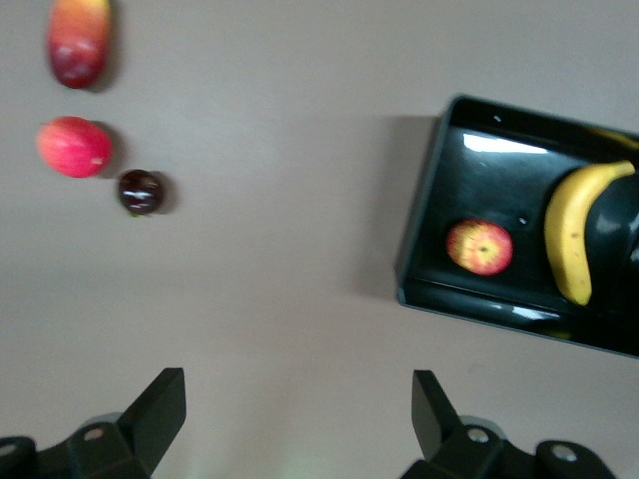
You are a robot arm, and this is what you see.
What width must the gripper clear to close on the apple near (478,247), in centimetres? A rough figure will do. 8 cm
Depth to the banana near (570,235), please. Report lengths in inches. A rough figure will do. Its depth is about 19 in.
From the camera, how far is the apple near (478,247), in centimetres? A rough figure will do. I'd estimate 47 cm.
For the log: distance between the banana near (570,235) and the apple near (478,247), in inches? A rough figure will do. ~5 in
